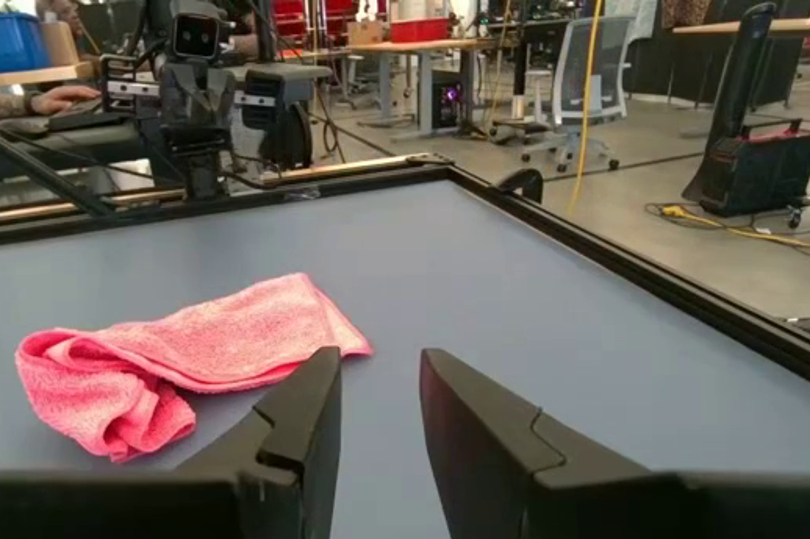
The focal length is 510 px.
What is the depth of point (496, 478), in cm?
6.7
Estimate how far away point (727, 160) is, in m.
2.68
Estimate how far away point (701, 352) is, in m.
0.36
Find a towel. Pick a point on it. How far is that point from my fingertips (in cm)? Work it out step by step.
Where the fingertips would meet: pixel (380, 371), depth ≈ 10.9 cm
Towel: pixel (230, 344), depth ≈ 38.8 cm
Forward = object depth − fingertip depth = 38.8 − 10.9 = 27.9 cm
Right of the fingertips ≈ -8.7 cm
Down from the fingertips ≈ 2.7 cm
Distance = √(forward² + right² + down²) = √(27.9² + (-8.7)² + 2.7²) = 29.3 cm
